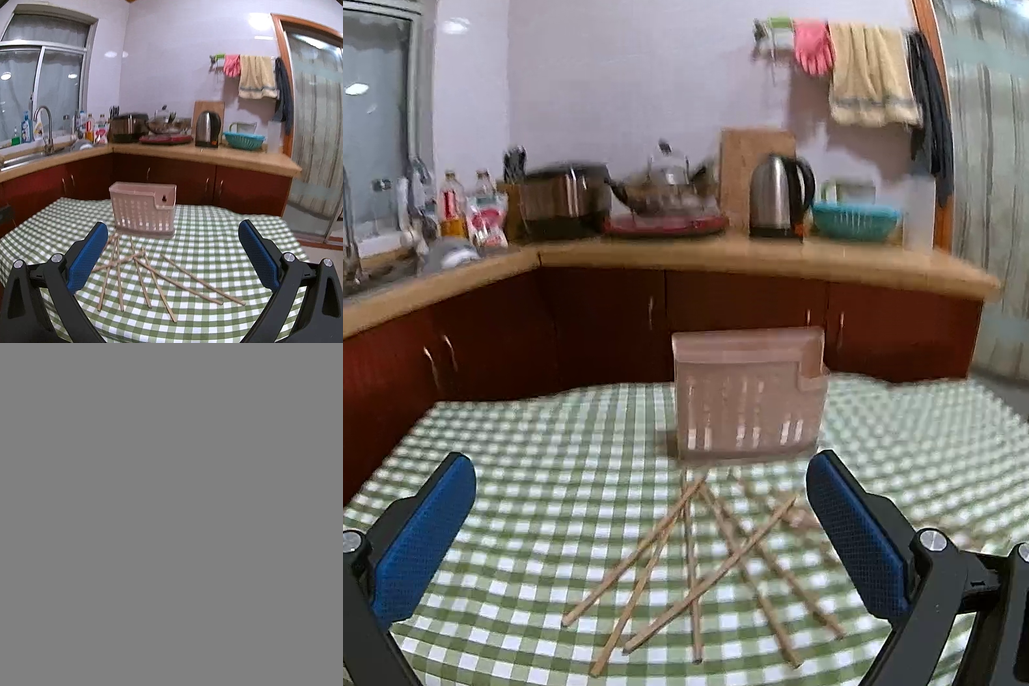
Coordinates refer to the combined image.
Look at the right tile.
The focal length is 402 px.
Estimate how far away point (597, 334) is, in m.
1.037
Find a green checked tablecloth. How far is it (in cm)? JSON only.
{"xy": [526, 497], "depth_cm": 42.4}
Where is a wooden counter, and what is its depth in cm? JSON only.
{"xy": [773, 256], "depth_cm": 78.1}
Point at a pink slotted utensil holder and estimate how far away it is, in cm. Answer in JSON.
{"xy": [748, 396], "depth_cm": 43.0}
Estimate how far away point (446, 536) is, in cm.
9.1
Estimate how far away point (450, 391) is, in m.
0.783
